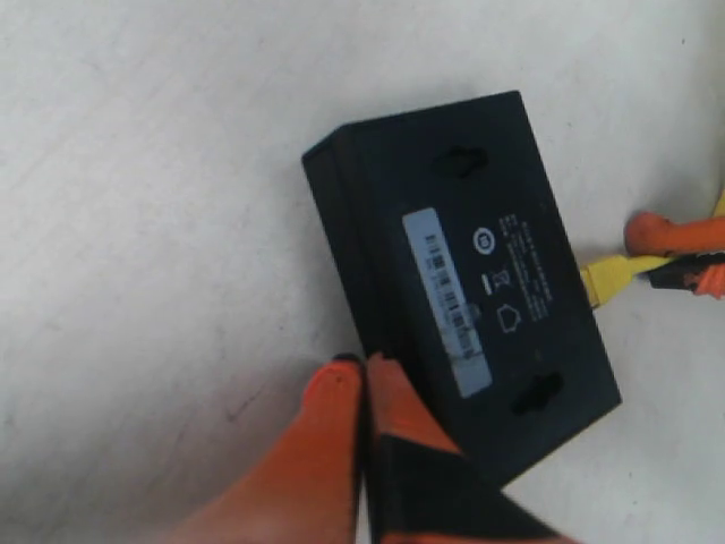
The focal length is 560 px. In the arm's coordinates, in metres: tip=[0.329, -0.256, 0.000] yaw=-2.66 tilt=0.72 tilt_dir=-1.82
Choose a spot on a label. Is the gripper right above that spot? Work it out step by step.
Label: pixel (461, 342)
Spot straight below the gripper: (349, 392)
Gap right in the picture ≈ 0.010 m
Gap up in the picture ≈ 0.011 m
Picture right, in the arm's axes = (cos(yaw), sin(yaw)) = (cos(-2.66), sin(-2.66)) = (-0.886, -0.463)
Picture up, in the arm's axes = (-sin(yaw), cos(yaw)) = (0.463, -0.886)
Move = gap right · picture right + gap up · picture up = 0.010 · (-0.886, -0.463) + 0.011 · (0.463, -0.886) = (-0.004, -0.014) m
New position = tip + move = (0.329, -0.256) + (-0.004, -0.014) = (0.325, -0.270) m
Length of the move = √((-0.004)² + (-0.014)²) = 0.015 m
Lined up (within 0.02 m)? 0.015 < 0.02, so yes
